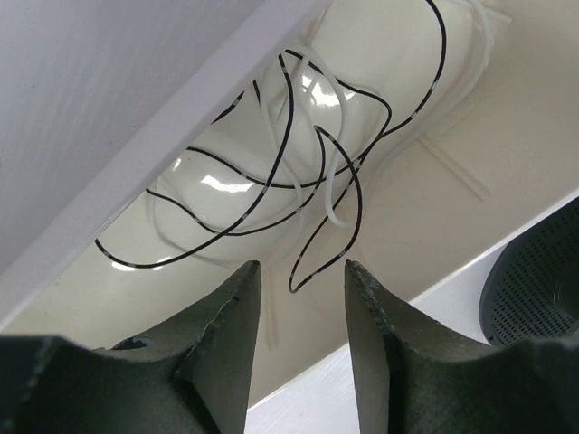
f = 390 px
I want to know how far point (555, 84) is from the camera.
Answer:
139 mm
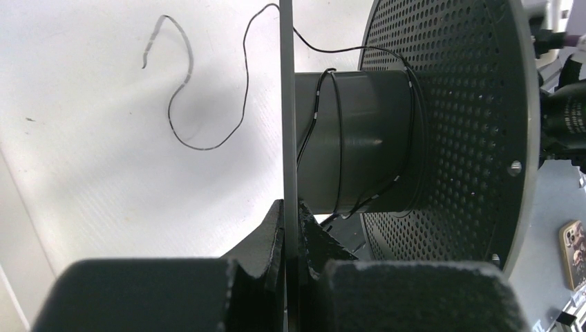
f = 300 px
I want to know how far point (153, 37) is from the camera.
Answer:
333 mm
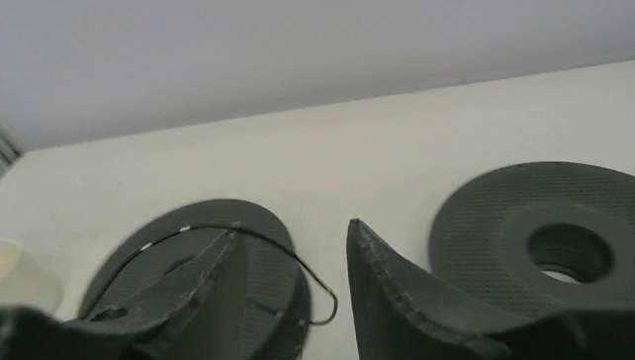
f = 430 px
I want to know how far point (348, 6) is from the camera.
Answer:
579 mm
